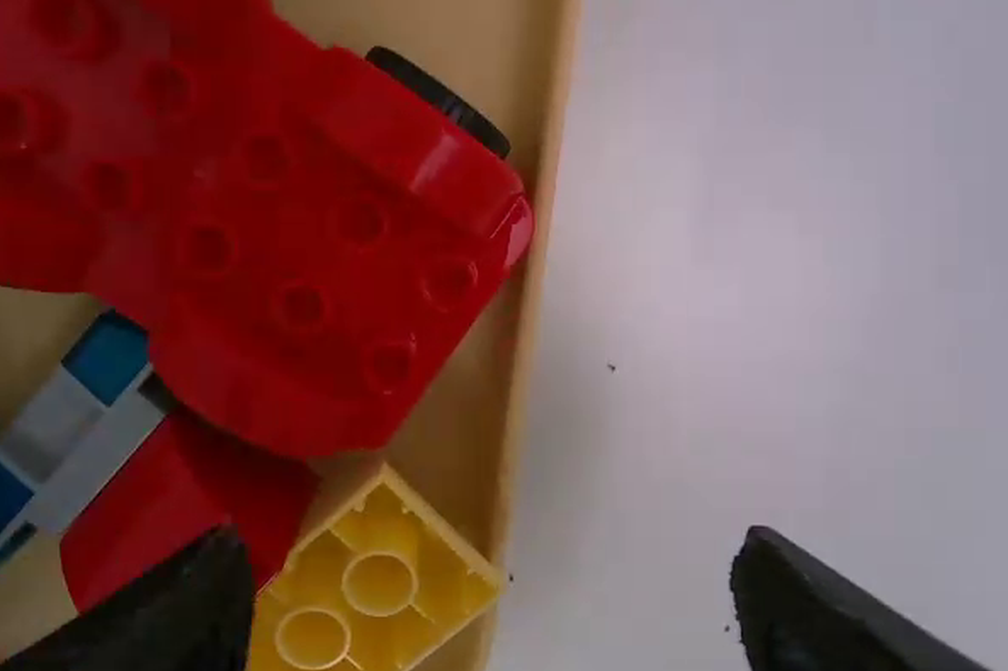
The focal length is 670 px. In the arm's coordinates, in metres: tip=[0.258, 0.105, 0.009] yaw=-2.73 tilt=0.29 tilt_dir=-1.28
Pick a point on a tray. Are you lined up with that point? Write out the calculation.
Tray: at (541, 225)
Where the gripper would land: (479, 466)
Error right in the picture ≈ 0.011 m
Error up in the picture ≈ 0.048 m
Picture right, in the arm's axes = (cos(yaw), sin(yaw)) = (cos(-2.73), sin(-2.73)) = (-0.916, -0.400)
Picture up, in the arm's axes = (-sin(yaw), cos(yaw)) = (0.400, -0.916)
Move = error right × picture right + error up × picture up = 0.011 × (-0.916, -0.400) + 0.048 × (0.400, -0.916) = (0.009, -0.048) m
Target = tip + move = (0.258, 0.105) + (0.009, -0.048) = (0.267, 0.057) m
Distance to move = √(0.009² + (-0.048)²) = 0.049 m
Lined up (within 0.02 m)? 0.049 ≥ 0.02, so no
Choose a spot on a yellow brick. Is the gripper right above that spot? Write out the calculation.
Yellow brick: at (371, 593)
Where the gripper would land: (479, 466)
Error right in the picture ≈ -0.019 m
Error up in the picture ≈ -0.016 m
Picture right, in the arm's axes = (cos(yaw), sin(yaw)) = (cos(-2.73), sin(-2.73)) = (-0.916, -0.400)
Picture up, in the arm's axes = (-sin(yaw), cos(yaw)) = (0.400, -0.916)
Move = error right × picture right + error up × picture up = -0.019 × (-0.916, -0.400) + (-0.016) × (0.400, -0.916) = (0.011, 0.022) m
Target = tip + move = (0.258, 0.105) + (0.011, 0.022) = (0.269, 0.127) m
Distance to move = √(0.011² + 0.022²) = 0.025 m
Lined up (within 0.02 m)? 0.025 ≥ 0.02, so no
